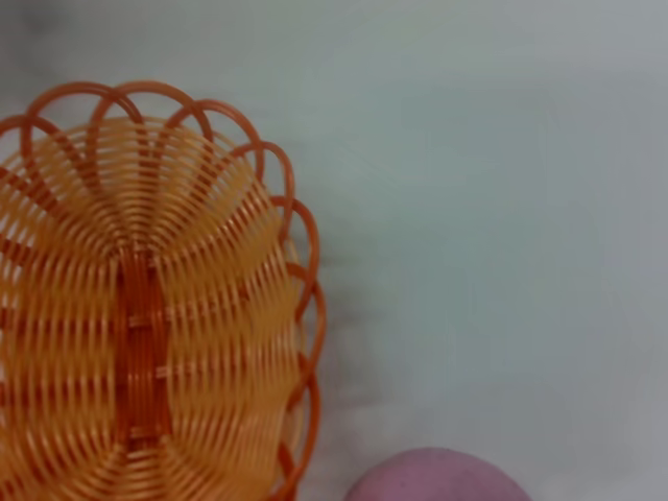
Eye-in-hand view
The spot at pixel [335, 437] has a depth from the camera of 22.6 centimeters.
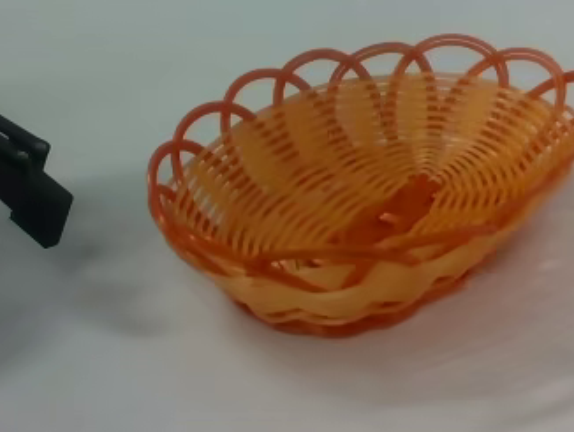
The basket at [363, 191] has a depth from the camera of 39.8 centimeters.
